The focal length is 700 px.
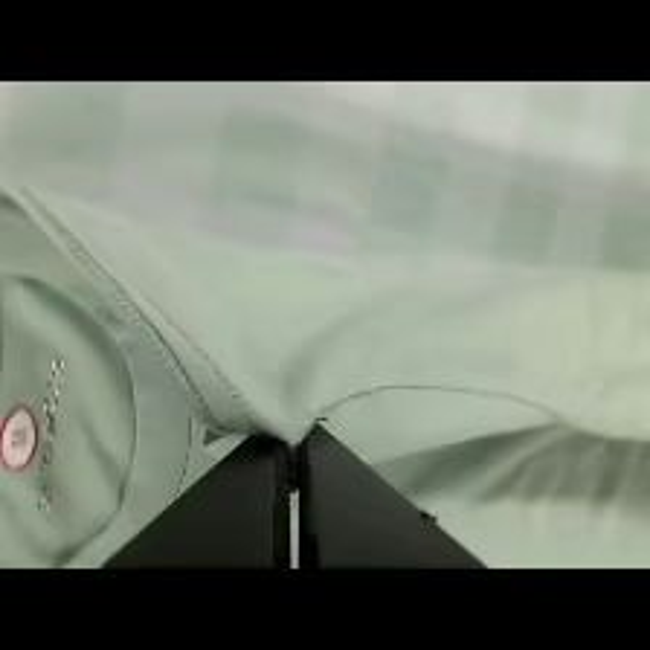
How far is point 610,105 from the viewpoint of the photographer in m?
0.368

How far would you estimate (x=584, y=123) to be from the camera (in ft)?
1.190
